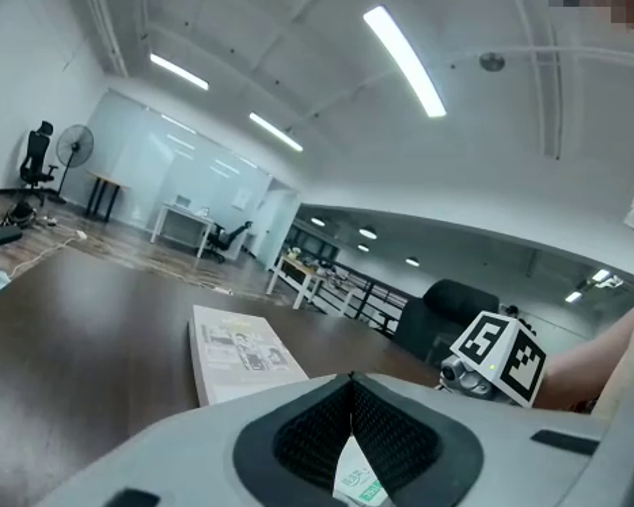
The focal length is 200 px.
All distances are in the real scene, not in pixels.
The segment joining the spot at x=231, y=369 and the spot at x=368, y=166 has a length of 4.37 m.
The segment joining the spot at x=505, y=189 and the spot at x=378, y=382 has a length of 3.07 m.
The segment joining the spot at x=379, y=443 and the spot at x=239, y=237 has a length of 5.07 m.
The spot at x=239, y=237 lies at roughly 4.77 m from the camera.
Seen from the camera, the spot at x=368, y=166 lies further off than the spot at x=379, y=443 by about 3.92 m.
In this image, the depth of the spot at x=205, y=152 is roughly 4.10 m.
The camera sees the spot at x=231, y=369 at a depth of 0.26 m.
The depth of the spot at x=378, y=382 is 0.09 m.
